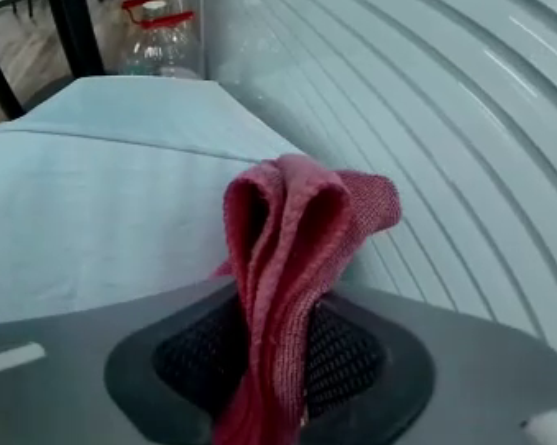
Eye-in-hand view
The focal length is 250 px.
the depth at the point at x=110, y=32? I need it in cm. 111.9 cm
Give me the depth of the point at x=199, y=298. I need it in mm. 88 mm
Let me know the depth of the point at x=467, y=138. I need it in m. 0.108 m
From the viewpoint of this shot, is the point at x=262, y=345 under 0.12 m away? Yes
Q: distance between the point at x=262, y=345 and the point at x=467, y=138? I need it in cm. 13.7 cm
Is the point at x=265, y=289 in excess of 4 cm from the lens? Yes
